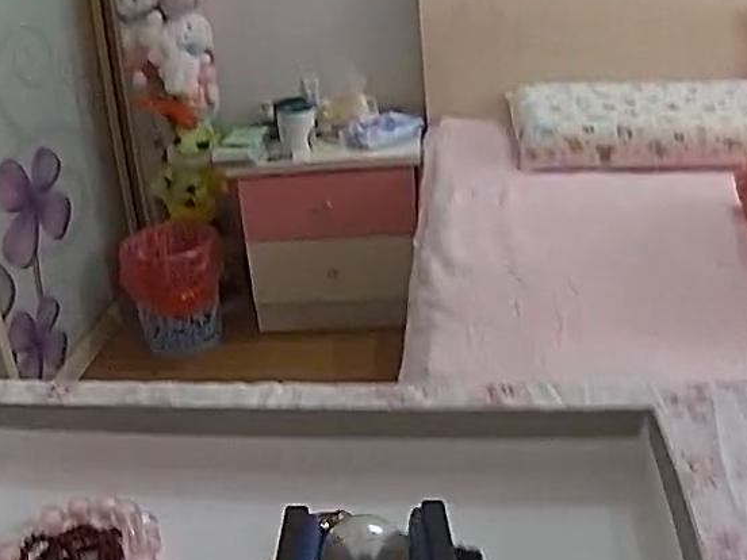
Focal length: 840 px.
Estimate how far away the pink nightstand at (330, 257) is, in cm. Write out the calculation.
Real size ≈ 45.9 cm
Opposite edges: (323, 149), (336, 329)
Size in pixels = sqrt((336 - 323)^2 + (329 - 149)^2) = 180 px
Depth = focal length * real size / size in pixels = 840 * 45.9 / 180 = 214.2 cm
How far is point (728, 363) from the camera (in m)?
1.021
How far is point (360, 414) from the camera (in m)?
0.367
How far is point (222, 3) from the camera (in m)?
2.167
